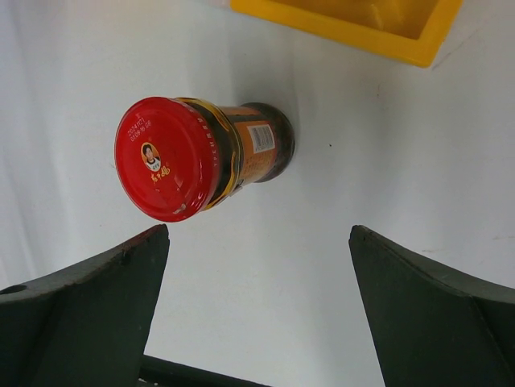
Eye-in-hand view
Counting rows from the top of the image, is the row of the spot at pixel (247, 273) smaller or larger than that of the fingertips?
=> larger
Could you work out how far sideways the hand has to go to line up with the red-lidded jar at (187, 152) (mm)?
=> left 35
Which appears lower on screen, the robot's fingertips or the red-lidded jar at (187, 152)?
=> the robot's fingertips
